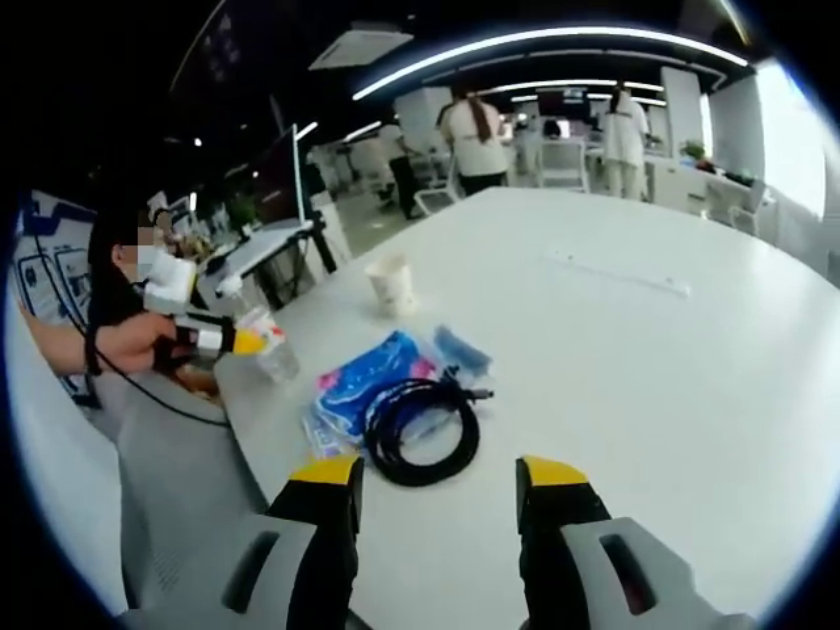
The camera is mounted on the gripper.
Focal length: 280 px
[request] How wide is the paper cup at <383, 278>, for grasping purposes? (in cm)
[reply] 5.7
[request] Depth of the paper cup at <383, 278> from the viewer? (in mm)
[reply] 386
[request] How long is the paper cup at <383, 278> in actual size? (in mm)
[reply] 97
